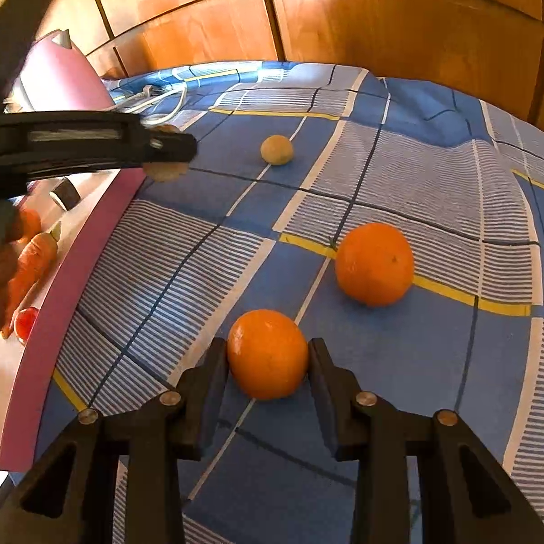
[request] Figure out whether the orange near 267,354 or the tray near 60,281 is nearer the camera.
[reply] That would be the orange.
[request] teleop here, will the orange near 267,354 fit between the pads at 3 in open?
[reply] yes
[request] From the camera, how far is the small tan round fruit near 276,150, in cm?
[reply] 20.6 cm.
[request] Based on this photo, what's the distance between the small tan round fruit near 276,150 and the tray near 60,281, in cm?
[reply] Close to 19.0 cm.
